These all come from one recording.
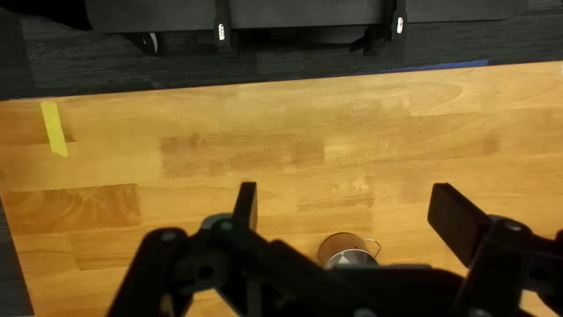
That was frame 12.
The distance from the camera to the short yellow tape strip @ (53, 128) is 0.52 metres.
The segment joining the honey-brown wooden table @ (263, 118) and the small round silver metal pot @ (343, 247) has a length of 0.25 metres.
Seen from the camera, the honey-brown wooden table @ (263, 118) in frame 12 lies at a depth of 0.52 metres.
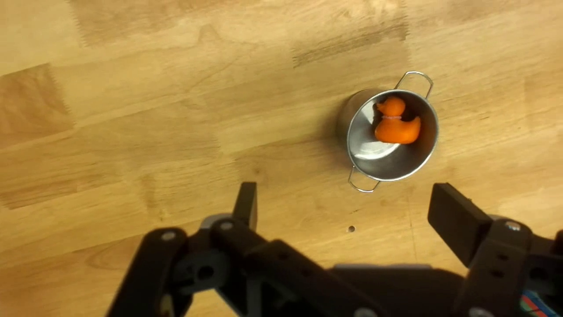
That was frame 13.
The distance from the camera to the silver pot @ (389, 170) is 0.37 metres.
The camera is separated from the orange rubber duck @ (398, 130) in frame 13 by 0.36 metres.
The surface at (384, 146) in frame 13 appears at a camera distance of 0.39 metres.
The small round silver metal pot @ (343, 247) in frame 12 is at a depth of 0.53 metres.
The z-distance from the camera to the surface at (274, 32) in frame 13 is 0.36 metres.
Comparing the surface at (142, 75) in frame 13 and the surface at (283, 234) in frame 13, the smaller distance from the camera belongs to the surface at (142, 75) in frame 13.
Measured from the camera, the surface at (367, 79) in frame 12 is 0.51 metres away.
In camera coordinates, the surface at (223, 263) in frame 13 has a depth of 0.11 metres.
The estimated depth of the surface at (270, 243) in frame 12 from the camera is 0.10 metres.
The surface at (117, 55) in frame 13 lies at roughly 0.37 metres from the camera.
